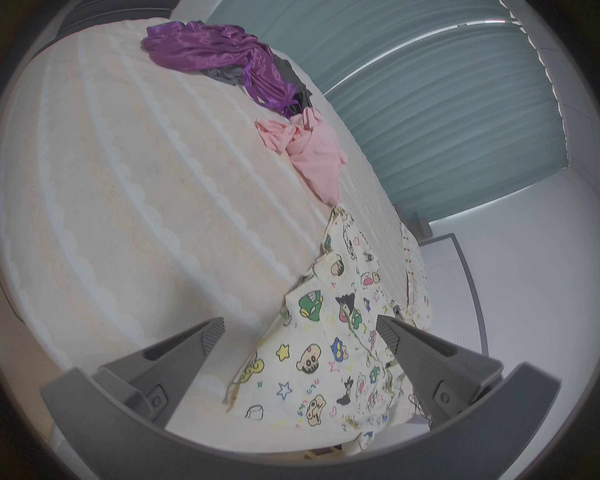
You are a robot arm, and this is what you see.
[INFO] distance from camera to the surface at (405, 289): 29.4 in
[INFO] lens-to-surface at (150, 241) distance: 4.3 in
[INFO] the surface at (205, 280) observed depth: 5.4 in
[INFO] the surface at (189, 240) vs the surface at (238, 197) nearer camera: the surface at (189, 240)
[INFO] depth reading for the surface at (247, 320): 6.1 in
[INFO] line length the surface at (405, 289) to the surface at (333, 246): 28.3 in
